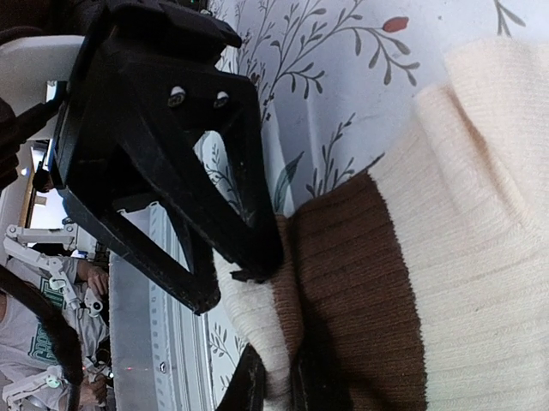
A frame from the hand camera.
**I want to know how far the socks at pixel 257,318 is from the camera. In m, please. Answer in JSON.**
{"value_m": 0.083}

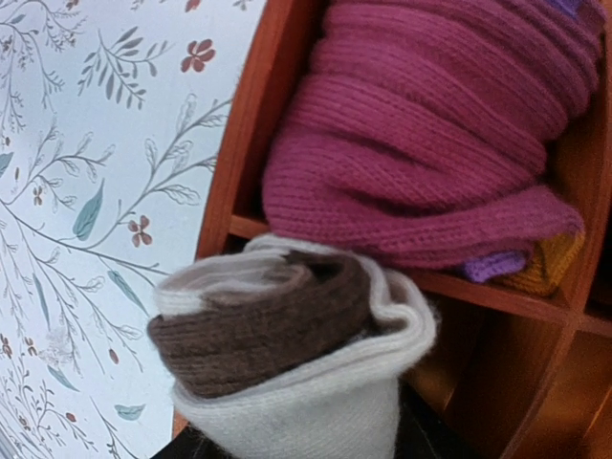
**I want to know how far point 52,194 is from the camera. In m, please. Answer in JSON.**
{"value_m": 0.141}

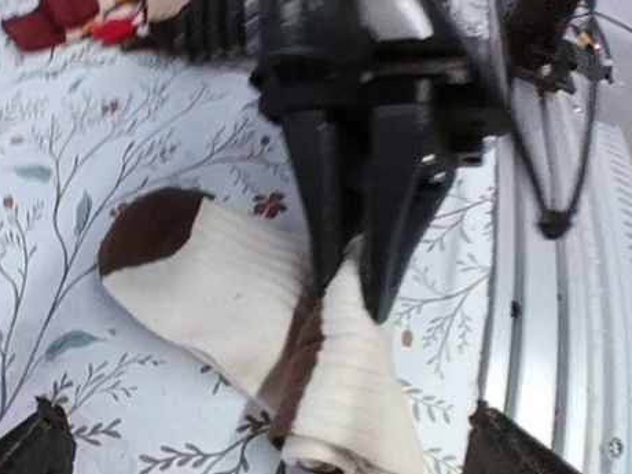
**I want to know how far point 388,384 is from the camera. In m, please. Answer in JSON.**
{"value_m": 0.154}

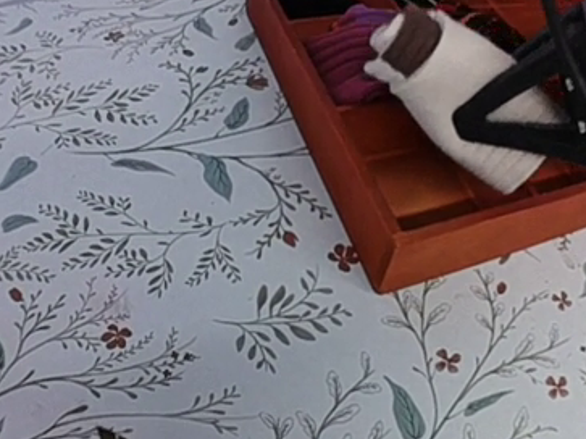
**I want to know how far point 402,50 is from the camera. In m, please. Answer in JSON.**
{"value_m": 0.238}

